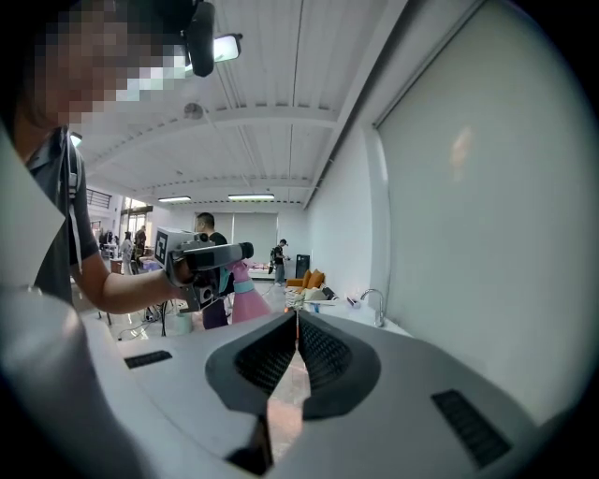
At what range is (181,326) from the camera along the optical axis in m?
1.305

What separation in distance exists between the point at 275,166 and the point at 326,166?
903 mm

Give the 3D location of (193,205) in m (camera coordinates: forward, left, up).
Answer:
(3.538, 3.097, 0.908)

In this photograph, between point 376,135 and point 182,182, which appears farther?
point 182,182

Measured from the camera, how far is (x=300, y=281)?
2556 millimetres

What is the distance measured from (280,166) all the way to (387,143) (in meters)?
1.839

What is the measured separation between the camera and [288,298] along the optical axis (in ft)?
6.698

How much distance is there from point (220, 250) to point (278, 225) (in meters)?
3.749

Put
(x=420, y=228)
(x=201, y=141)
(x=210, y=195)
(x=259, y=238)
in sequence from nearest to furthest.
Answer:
(x=420, y=228) < (x=201, y=141) < (x=210, y=195) < (x=259, y=238)

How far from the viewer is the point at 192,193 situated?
116.15 inches

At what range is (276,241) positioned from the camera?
3909 millimetres

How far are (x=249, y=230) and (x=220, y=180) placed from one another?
5.262 ft

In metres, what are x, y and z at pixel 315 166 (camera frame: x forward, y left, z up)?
(2.393, -0.296, 1.268)

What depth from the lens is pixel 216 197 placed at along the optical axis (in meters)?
3.376

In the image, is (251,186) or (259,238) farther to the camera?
(259,238)

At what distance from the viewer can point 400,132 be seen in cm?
84.5

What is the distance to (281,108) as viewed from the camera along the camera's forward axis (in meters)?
1.260
